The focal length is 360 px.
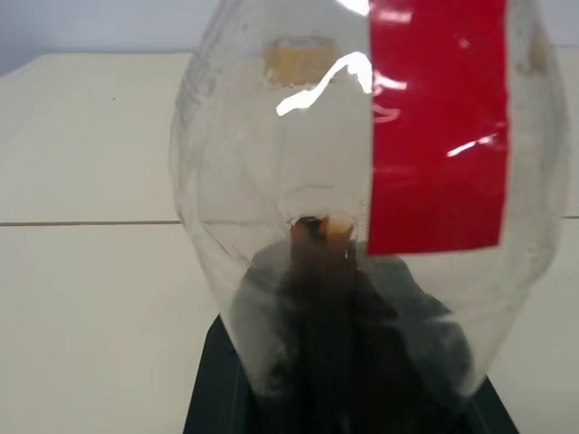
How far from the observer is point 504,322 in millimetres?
164

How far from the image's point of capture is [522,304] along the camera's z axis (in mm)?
171

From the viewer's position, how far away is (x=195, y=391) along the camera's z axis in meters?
0.06

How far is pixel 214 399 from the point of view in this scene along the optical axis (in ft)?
0.20

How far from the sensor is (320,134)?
22.4 centimetres
